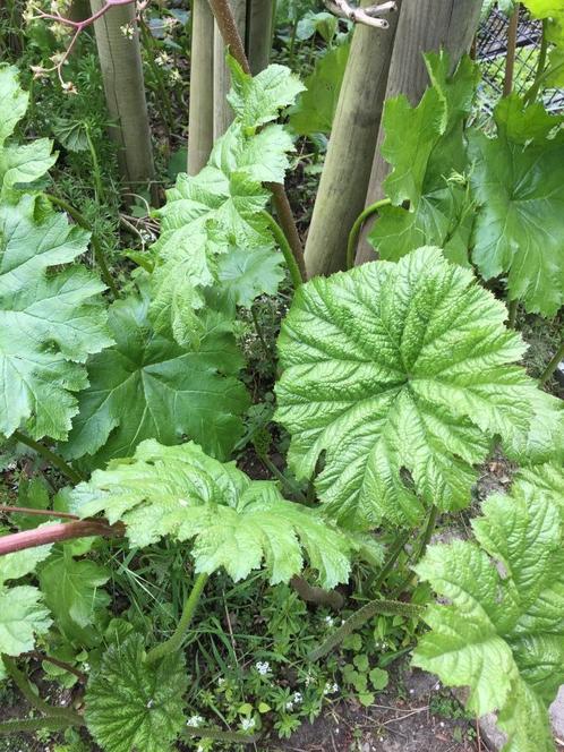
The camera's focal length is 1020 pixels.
Question: Can you tell how far the hairy leaf stalk at pixel (x=362, y=620) is from the camera? Report lengths in m.
Answer: Approximately 1.28 meters

